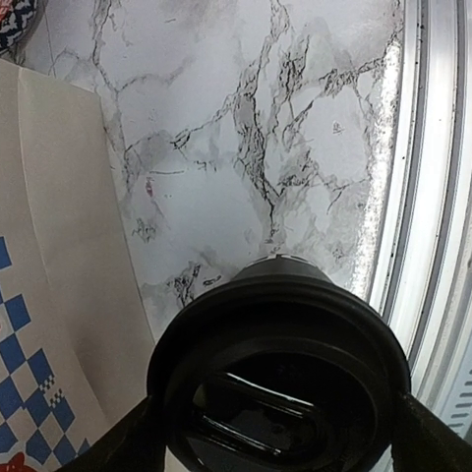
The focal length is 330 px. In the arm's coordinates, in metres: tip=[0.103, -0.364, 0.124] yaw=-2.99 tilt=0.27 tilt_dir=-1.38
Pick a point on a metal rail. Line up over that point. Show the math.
Metal rail: pixel (445, 247)
Spot straight below the gripper: (277, 415)
Offset right in the picture ≈ 0.111 m
Offset up in the picture ≈ 0.031 m
Picture right, in the arm's axes = (cos(yaw), sin(yaw)) = (cos(-2.99), sin(-2.99)) = (-0.989, -0.151)
Picture up, in the arm's axes = (-sin(yaw), cos(yaw)) = (0.151, -0.989)
Move = offset right × picture right + offset up × picture up = 0.111 × (-0.989, -0.151) + 0.031 × (0.151, -0.989) = (-0.105, -0.047) m
New position = tip + move = (0.103, -0.364) + (-0.105, -0.047) = (-0.002, -0.411) m
Length of the move = √((-0.105)² + (-0.047)²) = 0.115 m
Lined up already (within 0.02 m)? 0.115 ≥ 0.02, so no
